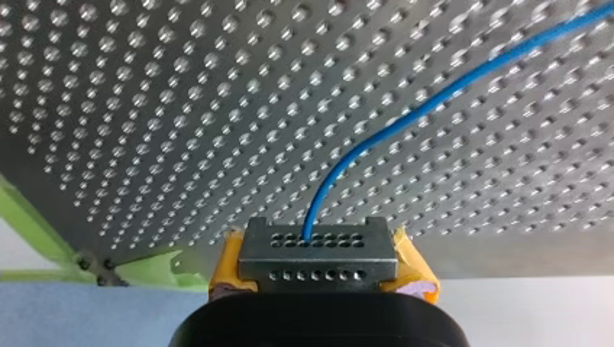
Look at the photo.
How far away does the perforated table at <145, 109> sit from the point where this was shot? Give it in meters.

0.293m.

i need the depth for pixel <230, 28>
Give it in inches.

9.7in.

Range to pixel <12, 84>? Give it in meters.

0.292m.

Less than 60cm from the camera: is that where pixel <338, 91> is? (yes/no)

Yes.

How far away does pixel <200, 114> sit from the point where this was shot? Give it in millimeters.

291mm.

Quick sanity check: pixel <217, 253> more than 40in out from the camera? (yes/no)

No.

